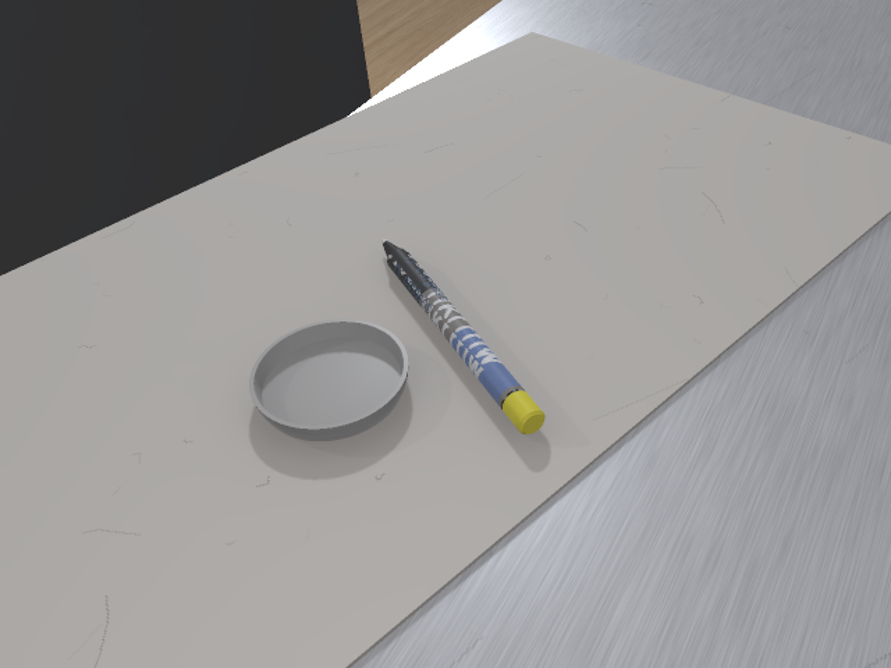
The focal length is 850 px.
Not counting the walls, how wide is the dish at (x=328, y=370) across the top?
~0.054 meters

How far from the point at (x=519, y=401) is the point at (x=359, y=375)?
~0.063 meters

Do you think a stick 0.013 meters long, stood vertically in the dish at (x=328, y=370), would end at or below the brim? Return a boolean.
false

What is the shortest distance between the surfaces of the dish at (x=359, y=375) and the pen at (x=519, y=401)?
~0.017 meters

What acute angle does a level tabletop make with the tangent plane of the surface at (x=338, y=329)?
~75°

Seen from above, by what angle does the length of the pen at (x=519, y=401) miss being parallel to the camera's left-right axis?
~64°

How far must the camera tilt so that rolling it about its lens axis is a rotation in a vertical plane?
~40°

